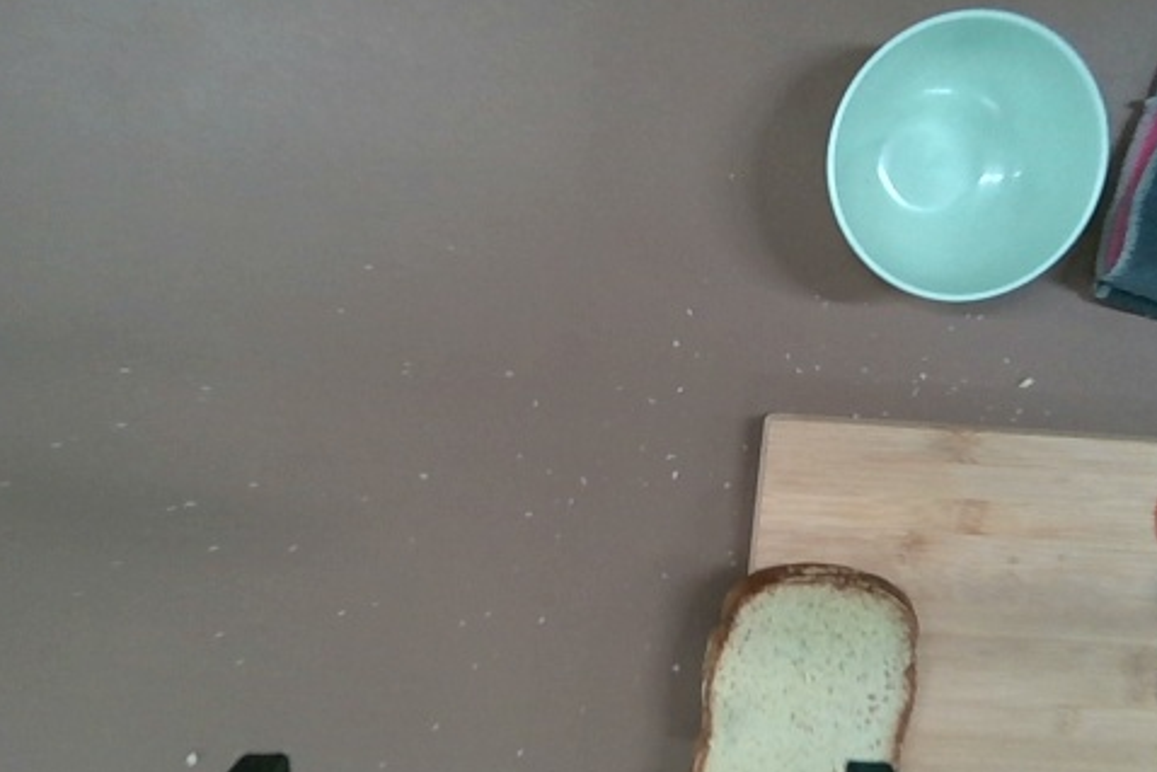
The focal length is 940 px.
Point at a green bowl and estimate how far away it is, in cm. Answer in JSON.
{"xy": [966, 153], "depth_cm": 43.6}
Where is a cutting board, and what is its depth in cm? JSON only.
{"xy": [1044, 584], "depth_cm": 48.7}
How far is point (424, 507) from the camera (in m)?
0.497
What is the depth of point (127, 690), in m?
0.524
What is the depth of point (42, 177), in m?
0.459
